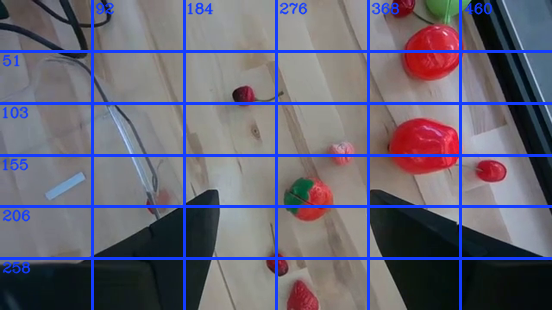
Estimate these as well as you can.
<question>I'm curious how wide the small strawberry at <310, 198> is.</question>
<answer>It's about 41 mm across.</answer>
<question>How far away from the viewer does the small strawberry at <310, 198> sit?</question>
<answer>The depth is 262 mm.</answer>
